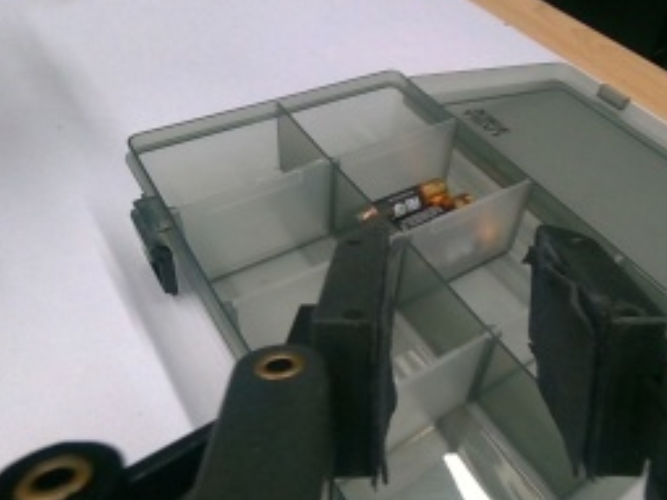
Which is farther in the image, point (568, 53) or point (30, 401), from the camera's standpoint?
point (568, 53)

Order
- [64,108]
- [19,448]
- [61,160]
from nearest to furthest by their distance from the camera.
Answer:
[19,448]
[61,160]
[64,108]

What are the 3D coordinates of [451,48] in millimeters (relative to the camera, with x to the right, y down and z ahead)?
(82, -140, 384)

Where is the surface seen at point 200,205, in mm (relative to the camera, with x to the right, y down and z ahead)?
(-46, -16, 209)

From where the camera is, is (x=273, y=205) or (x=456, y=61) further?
(x=456, y=61)

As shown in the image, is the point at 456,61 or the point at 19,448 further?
the point at 456,61

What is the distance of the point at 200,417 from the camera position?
0.652 ft

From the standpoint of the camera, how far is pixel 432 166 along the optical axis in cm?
25.9

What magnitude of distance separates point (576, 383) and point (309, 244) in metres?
0.181

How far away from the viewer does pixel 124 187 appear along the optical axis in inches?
10.96

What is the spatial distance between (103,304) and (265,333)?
0.077 meters

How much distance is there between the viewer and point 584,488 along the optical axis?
5.27 inches

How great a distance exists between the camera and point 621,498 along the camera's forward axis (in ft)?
0.464

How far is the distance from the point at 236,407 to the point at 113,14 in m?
0.400

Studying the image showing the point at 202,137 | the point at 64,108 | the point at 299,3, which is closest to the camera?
the point at 202,137

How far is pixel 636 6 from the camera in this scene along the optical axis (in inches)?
49.97

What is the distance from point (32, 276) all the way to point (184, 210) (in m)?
0.077

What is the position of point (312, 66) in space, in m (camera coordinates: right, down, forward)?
(-0.012, -0.115, 0.361)

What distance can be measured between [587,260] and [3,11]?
42.4cm

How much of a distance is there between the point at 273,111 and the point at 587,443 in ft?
0.699

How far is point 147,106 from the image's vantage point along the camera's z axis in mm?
325

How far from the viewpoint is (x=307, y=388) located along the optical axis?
0.066 metres

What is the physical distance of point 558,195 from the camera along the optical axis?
0.861ft
